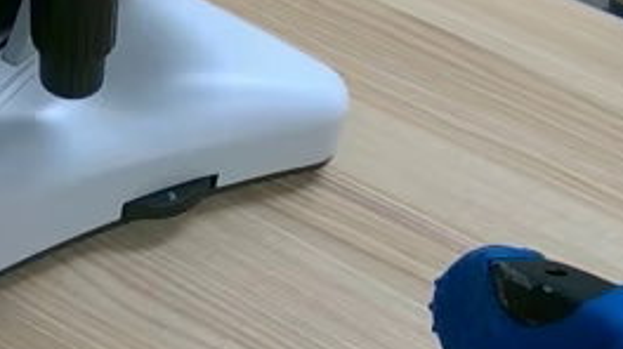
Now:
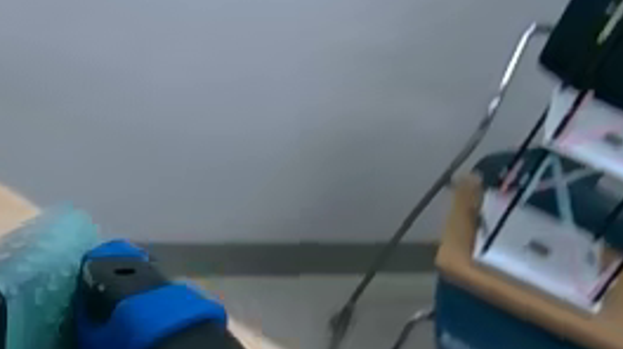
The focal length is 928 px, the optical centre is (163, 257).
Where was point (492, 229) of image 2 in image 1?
out of view
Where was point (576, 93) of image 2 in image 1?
out of view
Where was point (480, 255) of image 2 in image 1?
out of view
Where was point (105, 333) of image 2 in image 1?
on the gripper
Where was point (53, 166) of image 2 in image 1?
out of view
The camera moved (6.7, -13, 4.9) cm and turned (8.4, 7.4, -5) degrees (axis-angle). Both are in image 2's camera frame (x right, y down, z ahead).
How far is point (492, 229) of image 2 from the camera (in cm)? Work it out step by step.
In image 1: out of view, so can't triangulate
Depth ≈ 120.9 cm
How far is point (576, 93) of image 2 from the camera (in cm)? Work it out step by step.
In image 1: out of view, so can't triangulate
Depth ≈ 127.5 cm
